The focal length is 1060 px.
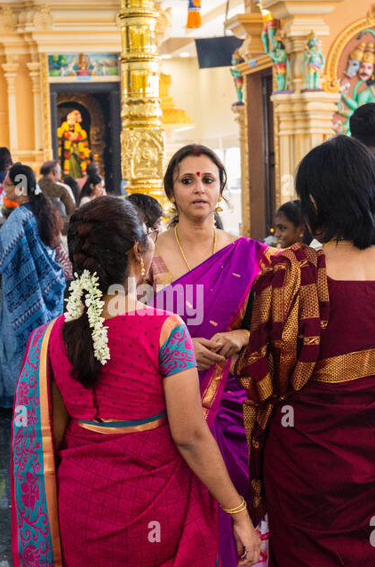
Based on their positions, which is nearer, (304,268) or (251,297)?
(304,268)

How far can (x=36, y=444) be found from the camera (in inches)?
88.8

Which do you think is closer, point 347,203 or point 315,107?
point 347,203

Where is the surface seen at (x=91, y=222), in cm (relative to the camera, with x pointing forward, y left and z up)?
(219, 20, 13)

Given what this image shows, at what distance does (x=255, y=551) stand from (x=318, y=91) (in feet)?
21.0

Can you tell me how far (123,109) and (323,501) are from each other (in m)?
3.64

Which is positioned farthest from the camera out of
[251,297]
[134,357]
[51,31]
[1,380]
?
[51,31]

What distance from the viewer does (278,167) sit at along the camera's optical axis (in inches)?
332

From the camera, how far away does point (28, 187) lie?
6477 mm

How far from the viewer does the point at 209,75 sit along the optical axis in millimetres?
20606

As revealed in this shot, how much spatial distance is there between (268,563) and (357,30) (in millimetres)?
6777

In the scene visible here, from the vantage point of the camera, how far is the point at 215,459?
222 centimetres

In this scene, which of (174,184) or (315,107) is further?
(315,107)

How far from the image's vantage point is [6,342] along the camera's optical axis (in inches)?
244

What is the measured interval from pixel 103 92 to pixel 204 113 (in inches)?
203

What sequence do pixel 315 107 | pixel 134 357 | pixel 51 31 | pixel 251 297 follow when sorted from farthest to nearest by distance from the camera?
pixel 51 31
pixel 315 107
pixel 251 297
pixel 134 357

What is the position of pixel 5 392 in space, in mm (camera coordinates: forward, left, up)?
(6294, 1088, -652)

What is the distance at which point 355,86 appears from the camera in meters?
8.50

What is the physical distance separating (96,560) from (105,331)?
49 centimetres

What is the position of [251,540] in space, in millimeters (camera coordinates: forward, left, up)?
(2257, -137, -553)

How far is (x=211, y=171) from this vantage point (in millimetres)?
2790

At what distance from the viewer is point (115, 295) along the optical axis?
2202mm

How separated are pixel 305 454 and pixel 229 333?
454 millimetres
